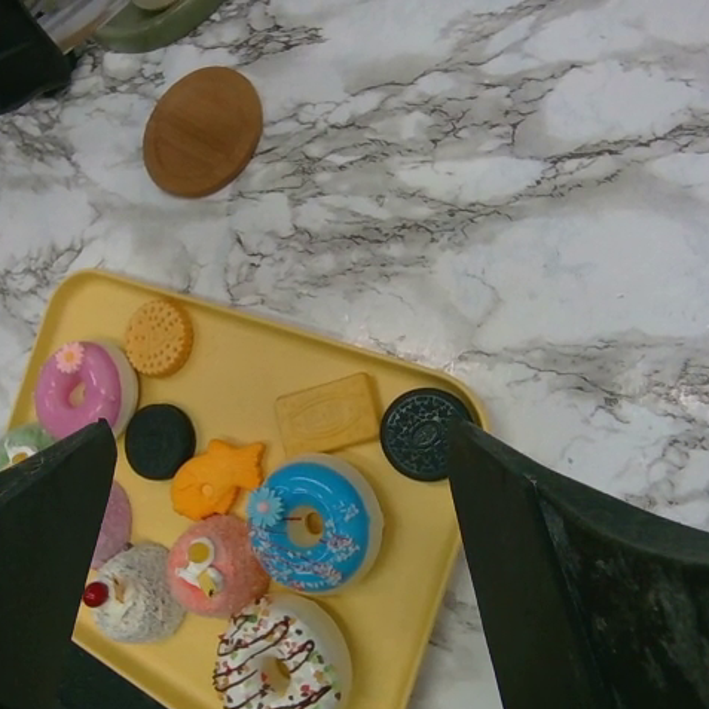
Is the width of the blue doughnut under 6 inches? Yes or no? Yes
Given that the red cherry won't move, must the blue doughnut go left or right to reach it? Left
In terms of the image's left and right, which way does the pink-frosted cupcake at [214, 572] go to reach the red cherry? Left
